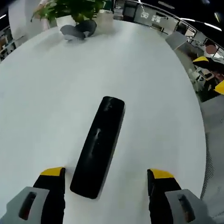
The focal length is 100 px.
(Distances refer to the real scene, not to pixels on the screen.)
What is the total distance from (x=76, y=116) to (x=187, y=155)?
8.81 inches

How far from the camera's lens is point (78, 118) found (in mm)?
150

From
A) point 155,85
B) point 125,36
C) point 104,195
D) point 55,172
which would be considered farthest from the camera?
point 125,36

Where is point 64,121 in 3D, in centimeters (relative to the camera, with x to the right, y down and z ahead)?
(-7.5, 1.4, 14.5)

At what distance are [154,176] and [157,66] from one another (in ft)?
0.99

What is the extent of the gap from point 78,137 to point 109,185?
0.08 metres

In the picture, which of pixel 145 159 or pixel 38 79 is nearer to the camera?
pixel 145 159

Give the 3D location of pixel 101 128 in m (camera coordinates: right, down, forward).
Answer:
(-0.015, 0.022, 0.134)

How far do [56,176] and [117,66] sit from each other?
25.0 cm

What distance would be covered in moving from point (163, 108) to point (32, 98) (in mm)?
275

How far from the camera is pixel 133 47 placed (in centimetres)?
32.3

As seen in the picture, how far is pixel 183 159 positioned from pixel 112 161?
13.9 cm

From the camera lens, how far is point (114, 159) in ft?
0.42

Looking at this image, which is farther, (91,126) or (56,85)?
(56,85)

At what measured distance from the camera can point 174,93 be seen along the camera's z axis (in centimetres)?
21.5

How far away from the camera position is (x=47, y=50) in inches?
10.72

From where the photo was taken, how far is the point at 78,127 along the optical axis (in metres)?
0.14

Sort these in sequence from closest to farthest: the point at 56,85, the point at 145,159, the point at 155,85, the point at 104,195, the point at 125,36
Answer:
1. the point at 104,195
2. the point at 145,159
3. the point at 56,85
4. the point at 155,85
5. the point at 125,36

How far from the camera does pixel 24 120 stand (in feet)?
0.44

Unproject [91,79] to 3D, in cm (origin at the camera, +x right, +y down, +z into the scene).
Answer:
(-4.2, -6.8, 19.6)

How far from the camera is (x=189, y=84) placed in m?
0.26

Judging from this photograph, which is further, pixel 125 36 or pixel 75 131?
pixel 125 36

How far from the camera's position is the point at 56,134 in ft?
0.44
